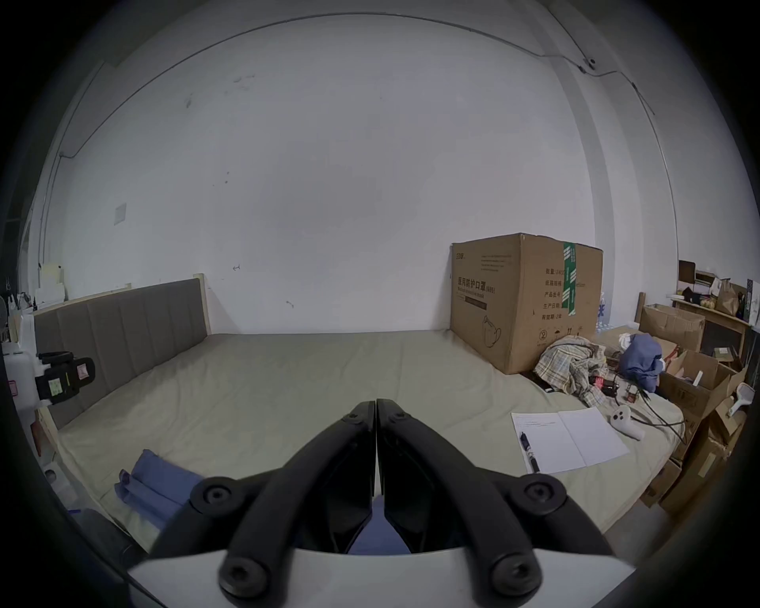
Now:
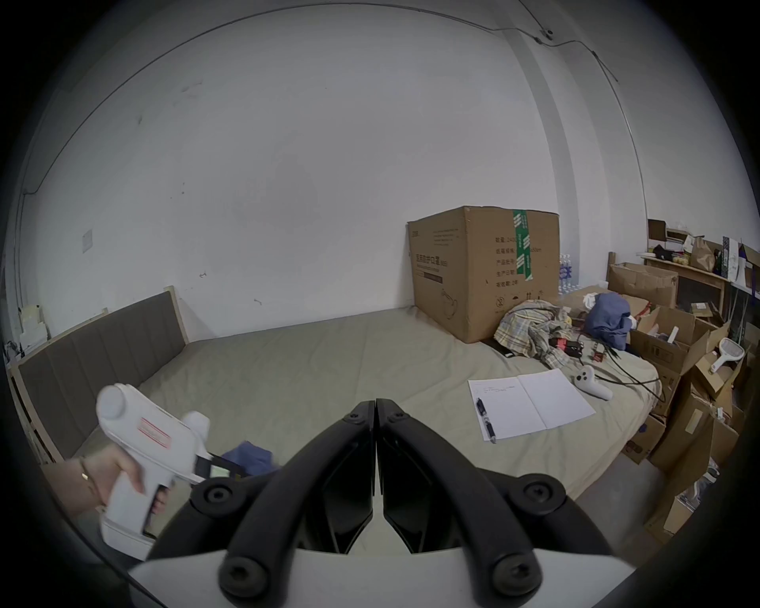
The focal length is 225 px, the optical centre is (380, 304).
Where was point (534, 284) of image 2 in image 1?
[576, 320]
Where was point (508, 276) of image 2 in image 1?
[554, 309]
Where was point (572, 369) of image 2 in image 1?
[607, 409]
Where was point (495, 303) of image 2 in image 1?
[538, 336]
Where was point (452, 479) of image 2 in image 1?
on the gripper
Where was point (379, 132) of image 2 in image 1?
[432, 149]
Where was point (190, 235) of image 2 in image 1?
[229, 226]
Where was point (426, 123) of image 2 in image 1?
[477, 146]
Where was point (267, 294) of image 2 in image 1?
[301, 297]
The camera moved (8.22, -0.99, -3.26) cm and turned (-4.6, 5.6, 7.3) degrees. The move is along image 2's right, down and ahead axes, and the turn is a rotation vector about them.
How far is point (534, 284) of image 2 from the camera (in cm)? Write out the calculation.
Same point in image 1: (576, 320)
Lens distortion: too large to triangulate
Depth by eye ≈ 79.9 cm
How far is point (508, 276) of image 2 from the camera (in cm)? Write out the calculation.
Same point in image 1: (554, 309)
Lens distortion: too large to triangulate
Depth by eye ≈ 76.2 cm
